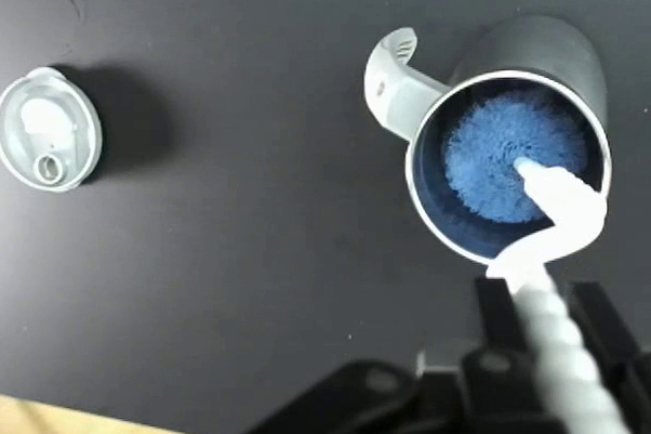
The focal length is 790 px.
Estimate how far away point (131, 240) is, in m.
0.648
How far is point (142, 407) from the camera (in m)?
0.703
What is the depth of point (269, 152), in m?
0.599
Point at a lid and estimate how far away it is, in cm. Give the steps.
Location: (49, 136)
Edge pixels: (5, 90), (88, 173)
Size in the image = √((88 − 5)² + (173 − 90)²) = 117 px
Real size ≈ 8.9 cm
Depth = focal length × real size ÷ size in the image = 790 × 8.9 ÷ 117 = 60.1 cm
